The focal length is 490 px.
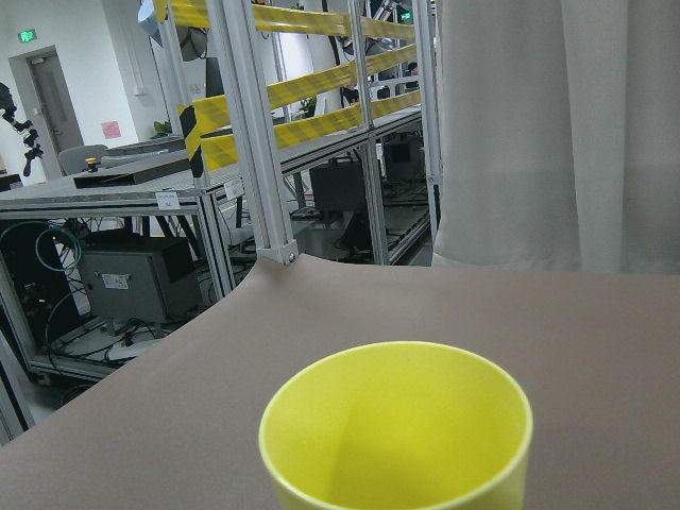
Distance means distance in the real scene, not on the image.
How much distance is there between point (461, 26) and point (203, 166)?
2.507 feet

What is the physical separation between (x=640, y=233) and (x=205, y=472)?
0.920 metres

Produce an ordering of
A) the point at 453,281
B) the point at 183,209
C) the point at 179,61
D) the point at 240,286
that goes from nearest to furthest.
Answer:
the point at 453,281 → the point at 240,286 → the point at 179,61 → the point at 183,209

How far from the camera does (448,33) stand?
929 millimetres

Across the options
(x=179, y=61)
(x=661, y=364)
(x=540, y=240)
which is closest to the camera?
(x=661, y=364)

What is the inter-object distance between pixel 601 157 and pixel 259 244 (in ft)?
2.094

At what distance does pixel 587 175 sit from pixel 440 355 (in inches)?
31.94

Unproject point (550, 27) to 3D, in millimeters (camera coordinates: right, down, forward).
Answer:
(367, -400, 856)

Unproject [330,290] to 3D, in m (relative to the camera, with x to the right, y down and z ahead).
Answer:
(-0.009, 0.033, 0.484)

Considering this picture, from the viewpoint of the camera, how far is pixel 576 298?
39.4 cm

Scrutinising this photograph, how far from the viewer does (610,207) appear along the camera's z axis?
0.865 m

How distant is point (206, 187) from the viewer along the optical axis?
53.41 inches

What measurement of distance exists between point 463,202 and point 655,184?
1.111ft

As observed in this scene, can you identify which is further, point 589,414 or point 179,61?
point 179,61

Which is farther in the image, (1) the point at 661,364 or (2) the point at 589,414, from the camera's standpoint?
(1) the point at 661,364

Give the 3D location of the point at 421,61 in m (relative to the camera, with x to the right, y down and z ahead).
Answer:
(0.165, -0.399, 1.003)

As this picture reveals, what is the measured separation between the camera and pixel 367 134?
88.09 inches

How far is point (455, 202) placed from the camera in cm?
103.0

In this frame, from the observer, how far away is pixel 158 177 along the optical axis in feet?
5.680

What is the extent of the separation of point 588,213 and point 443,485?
2.712ft

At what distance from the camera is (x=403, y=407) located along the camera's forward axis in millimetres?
187

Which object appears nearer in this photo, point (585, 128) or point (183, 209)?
point (585, 128)

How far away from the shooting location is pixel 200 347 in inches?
16.28
